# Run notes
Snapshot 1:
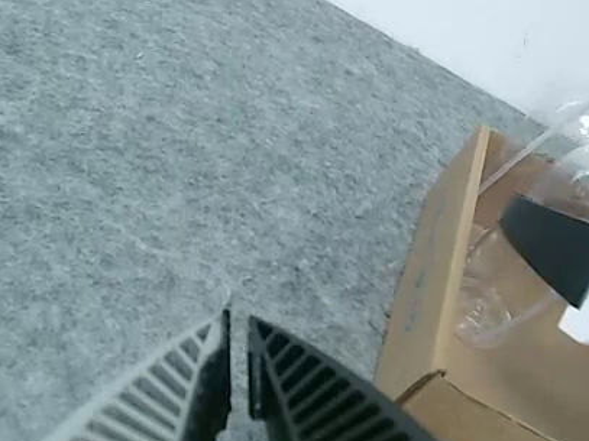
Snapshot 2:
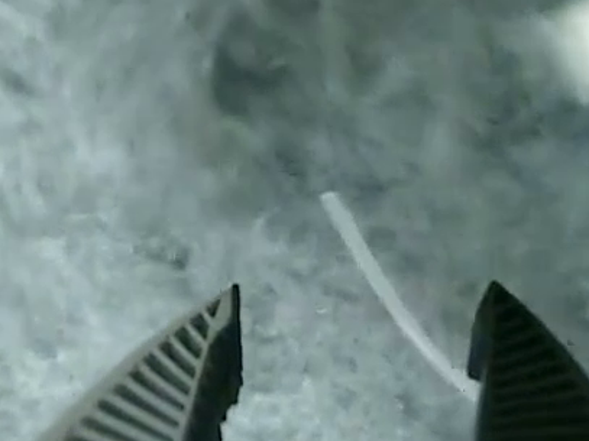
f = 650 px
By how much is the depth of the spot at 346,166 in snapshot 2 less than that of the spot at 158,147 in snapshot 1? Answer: 12.7 cm.
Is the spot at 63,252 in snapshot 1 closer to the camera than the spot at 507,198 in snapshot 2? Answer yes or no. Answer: No.
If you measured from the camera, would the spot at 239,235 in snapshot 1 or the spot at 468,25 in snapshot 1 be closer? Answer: The spot at 239,235 in snapshot 1.
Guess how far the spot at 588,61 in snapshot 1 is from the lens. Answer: Approx. 43.0 cm.
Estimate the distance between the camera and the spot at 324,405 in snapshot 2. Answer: Approx. 14.3 cm.
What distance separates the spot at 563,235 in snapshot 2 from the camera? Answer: Approx. 12.7 cm.
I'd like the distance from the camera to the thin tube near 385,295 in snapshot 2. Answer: Approx. 13.4 cm.
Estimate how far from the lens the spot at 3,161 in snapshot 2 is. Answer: Approx. 13.6 cm.
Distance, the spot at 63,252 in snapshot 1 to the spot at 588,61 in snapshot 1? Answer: Approx. 36.3 cm.
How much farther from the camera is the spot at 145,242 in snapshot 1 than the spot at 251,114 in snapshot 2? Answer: 9.9 cm.
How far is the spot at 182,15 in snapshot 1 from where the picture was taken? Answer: Approx. 31.8 cm.
